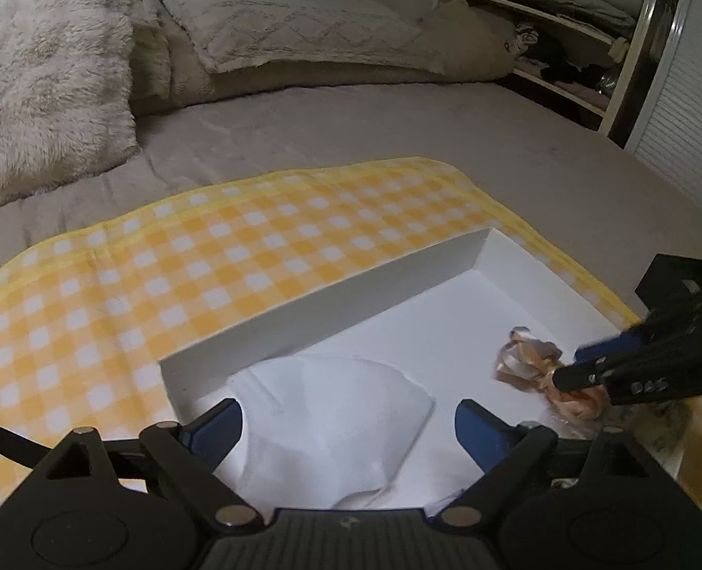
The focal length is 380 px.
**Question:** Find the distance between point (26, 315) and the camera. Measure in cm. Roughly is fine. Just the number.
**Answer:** 24

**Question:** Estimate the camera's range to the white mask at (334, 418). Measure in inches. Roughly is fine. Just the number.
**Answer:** 9

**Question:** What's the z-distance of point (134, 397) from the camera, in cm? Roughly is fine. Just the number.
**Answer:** 22

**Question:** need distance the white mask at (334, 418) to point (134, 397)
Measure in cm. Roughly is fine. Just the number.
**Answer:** 14

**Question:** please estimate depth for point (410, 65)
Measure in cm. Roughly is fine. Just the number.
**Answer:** 91

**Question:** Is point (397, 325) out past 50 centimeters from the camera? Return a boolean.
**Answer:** false

